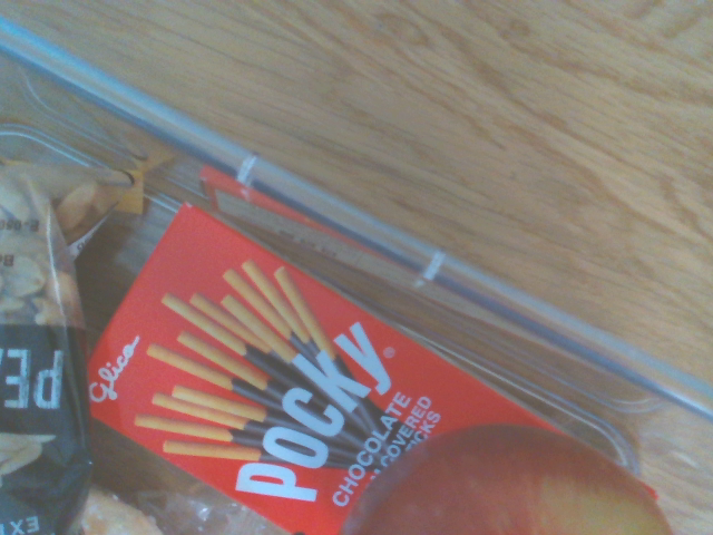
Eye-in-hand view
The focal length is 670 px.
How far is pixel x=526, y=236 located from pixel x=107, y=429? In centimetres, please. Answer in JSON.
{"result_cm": 12.3}

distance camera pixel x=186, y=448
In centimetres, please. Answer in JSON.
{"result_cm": 16.7}

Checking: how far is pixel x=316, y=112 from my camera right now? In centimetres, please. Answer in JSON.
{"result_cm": 18.0}

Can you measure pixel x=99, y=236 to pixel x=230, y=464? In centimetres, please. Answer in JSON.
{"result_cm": 6.9}

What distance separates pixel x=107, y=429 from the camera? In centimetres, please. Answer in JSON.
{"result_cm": 18.1}

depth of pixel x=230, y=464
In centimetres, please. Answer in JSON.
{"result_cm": 16.7}

